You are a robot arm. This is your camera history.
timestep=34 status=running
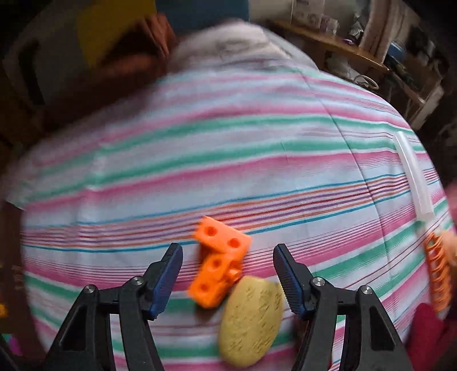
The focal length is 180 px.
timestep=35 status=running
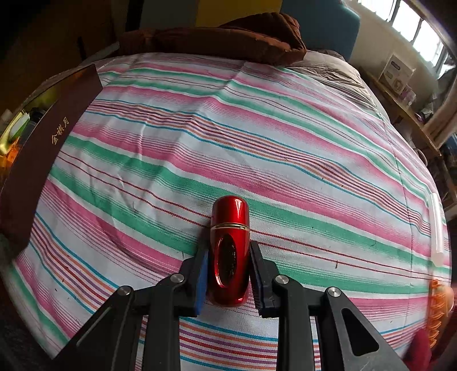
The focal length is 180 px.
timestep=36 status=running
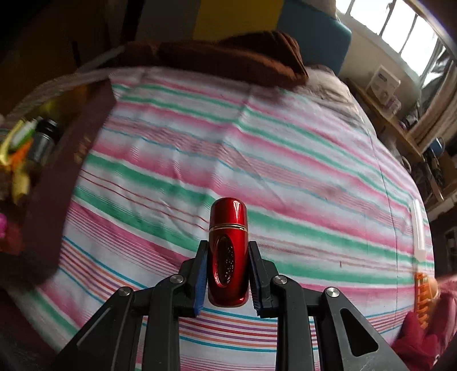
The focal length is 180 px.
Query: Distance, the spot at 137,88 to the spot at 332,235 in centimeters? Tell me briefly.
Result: Best guess: 43.0 centimeters.
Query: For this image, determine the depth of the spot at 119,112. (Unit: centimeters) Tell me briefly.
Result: It's roughly 23.2 centimeters from the lens.
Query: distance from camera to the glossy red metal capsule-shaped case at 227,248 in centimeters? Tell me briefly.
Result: It's 10.2 centimeters away.
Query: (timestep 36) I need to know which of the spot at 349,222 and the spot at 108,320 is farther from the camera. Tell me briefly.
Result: The spot at 349,222 lies farther out.
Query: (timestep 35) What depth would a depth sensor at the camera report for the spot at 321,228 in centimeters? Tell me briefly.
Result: Close to 14.5 centimeters.
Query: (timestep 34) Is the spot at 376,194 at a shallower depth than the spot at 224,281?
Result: no
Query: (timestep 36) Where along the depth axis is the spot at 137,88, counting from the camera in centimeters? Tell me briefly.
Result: That's 27.6 centimeters.
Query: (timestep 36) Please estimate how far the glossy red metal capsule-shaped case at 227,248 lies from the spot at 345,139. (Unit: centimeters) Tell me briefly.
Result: approx 37.9 centimeters
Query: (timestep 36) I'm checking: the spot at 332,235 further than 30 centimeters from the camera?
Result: no
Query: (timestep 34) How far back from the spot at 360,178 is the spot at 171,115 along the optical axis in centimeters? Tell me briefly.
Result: About 3.6 centimeters further away.
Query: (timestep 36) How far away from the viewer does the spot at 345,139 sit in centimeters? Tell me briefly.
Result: Depth: 31.5 centimeters.
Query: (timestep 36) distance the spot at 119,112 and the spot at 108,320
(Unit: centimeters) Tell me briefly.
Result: roughly 30.5 centimeters
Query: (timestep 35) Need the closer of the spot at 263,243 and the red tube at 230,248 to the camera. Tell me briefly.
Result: It's the red tube at 230,248.
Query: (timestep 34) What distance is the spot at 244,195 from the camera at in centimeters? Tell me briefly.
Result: 15.6 centimeters from the camera.
